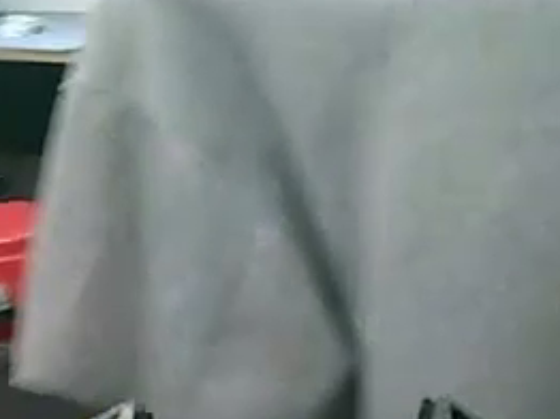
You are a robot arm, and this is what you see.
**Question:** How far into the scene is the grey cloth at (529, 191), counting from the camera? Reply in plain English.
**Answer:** About 0.487 m from the camera.

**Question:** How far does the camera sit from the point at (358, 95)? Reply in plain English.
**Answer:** It's roughly 0.505 m from the lens.

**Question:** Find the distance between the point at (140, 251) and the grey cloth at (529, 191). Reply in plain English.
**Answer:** The distance is about 0.220 m.

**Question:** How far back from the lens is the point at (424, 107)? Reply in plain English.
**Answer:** It's 0.493 m away.

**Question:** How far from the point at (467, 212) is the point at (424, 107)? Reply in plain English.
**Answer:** It comes to 0.057 m.

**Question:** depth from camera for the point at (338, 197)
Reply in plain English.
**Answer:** Roughly 0.524 m from the viewpoint.

